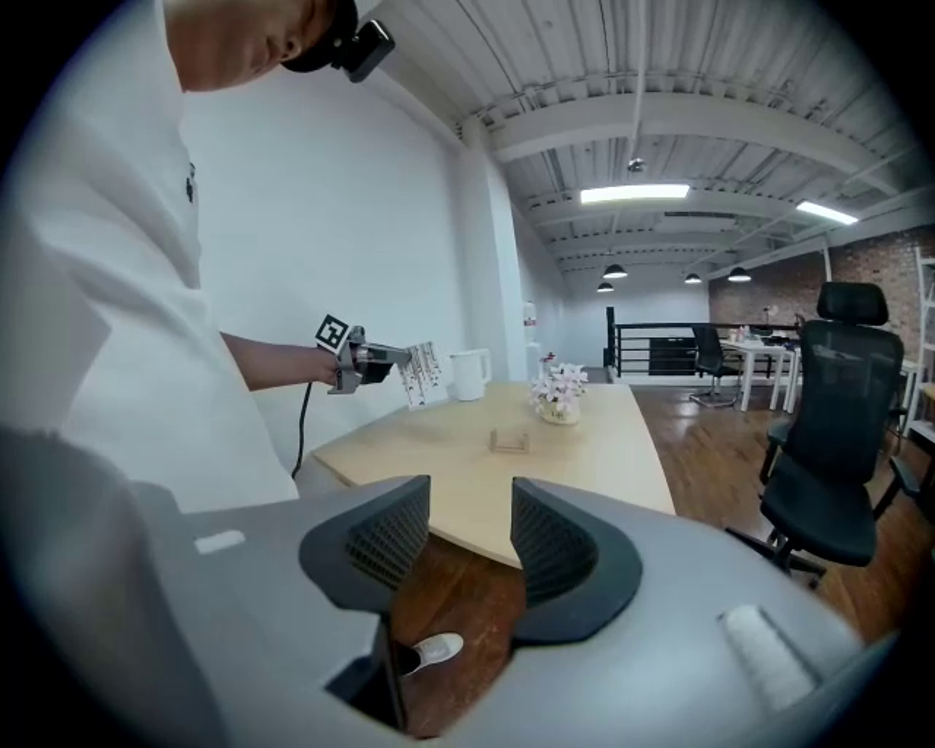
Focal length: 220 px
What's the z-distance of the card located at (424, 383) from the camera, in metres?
0.457 m.

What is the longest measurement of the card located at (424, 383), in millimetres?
123 mm.

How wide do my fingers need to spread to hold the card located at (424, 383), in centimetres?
8.3 cm.

